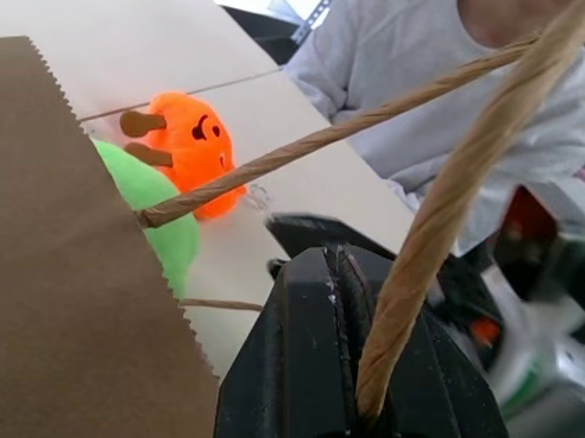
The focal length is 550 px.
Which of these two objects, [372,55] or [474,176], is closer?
[474,176]

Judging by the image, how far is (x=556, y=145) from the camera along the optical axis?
795 millimetres

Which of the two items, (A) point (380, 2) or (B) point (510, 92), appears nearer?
(B) point (510, 92)

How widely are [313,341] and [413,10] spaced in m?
0.854

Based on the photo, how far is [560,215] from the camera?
0.234 metres

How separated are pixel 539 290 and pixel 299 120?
0.435 m

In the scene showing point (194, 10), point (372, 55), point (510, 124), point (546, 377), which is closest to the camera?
point (510, 124)

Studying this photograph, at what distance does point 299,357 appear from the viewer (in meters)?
0.063

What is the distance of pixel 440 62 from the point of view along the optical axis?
2.717 feet

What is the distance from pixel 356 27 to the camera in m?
0.883

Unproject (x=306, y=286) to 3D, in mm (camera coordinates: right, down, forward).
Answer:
(2, 9, 75)

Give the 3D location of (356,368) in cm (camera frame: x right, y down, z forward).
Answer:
(0.7, 1.7, 6.3)

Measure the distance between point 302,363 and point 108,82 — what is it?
1.341 feet

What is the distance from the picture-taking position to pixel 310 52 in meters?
0.935

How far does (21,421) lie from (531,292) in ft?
0.732

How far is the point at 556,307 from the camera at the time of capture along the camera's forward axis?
0.830 ft

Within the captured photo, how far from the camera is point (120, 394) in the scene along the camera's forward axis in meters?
0.104

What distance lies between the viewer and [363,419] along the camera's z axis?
0.197 ft

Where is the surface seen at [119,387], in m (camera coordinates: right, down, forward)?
(-0.033, 0.032, 0.104)

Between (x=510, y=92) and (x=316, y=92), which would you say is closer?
(x=510, y=92)

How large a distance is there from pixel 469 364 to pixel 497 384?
20.6cm

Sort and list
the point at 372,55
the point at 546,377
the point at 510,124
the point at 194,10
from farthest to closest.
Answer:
1. the point at 372,55
2. the point at 194,10
3. the point at 546,377
4. the point at 510,124

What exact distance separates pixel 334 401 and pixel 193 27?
1.968 ft
